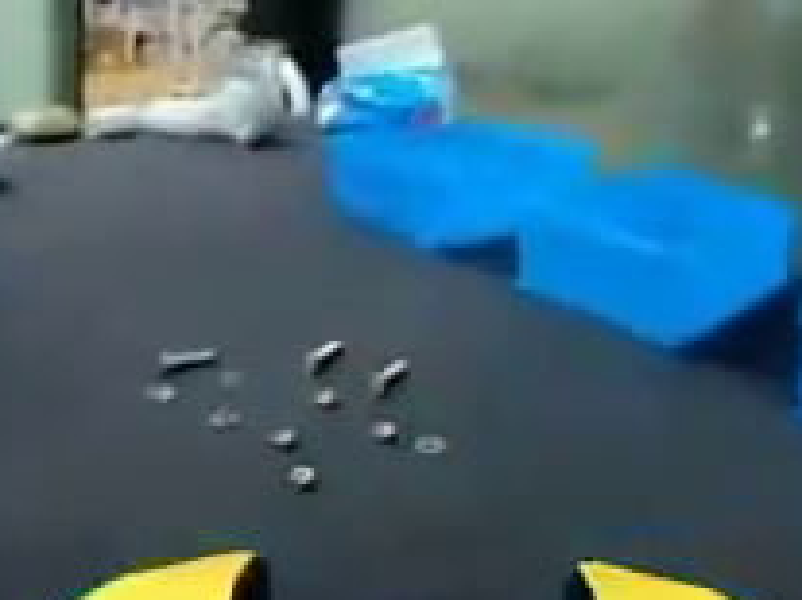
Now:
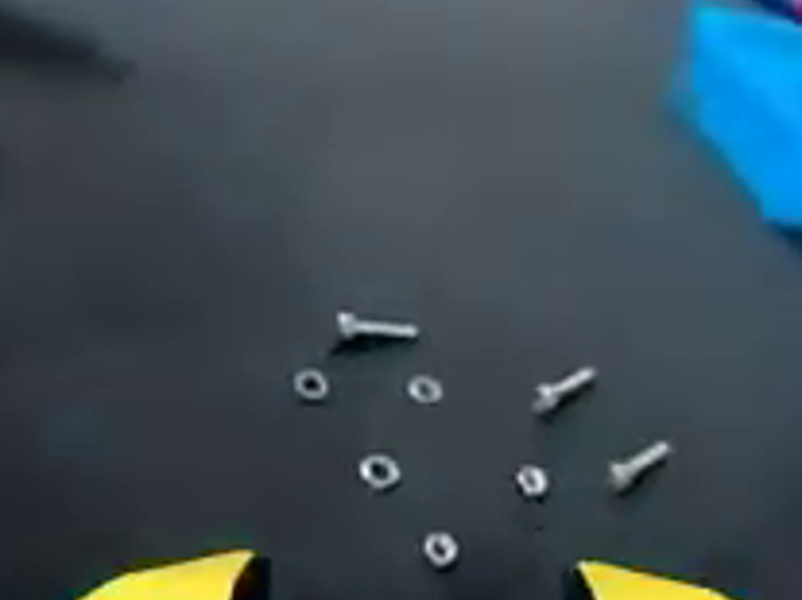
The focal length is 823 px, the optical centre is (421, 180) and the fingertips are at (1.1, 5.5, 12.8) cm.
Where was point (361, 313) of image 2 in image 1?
[176, 352]
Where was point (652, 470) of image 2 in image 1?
[399, 377]
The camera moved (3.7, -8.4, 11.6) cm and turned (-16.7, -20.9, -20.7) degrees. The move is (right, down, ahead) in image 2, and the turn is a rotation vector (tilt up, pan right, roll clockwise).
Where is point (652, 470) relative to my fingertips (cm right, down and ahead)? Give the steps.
Match in image 1: (399, 377)
Lens distortion: noticeable, but triangulation still works here
Without the rotation = (399, 377) rotated by (16.7, 20.9, 20.7) degrees = (674, 174)
Disparity in y = 174 − 470 = -296 px
Pixels from centre = 174 − 180 = -6 px
Depth = (focal length × move down − pixels from centre × move ahead) ÷ disparity = (823 × (-8.4) − (-6) × 11.6) ÷ (-296) = (-6913.2 − (-69.6)) ÷ (-296) = -6843.6 ÷ (-296) = 23.1 cm
Right of the camera ≈ 7.0 cm
Down from the camera ≈ 8.8 cm
From the fingertips = (right, down, depth) − fingertips = (7.0, 8.8, 23.1) − (1.1, 5.5, 12.8) = (5.9, 3.3, 10.3) cm
Between the fingers? no
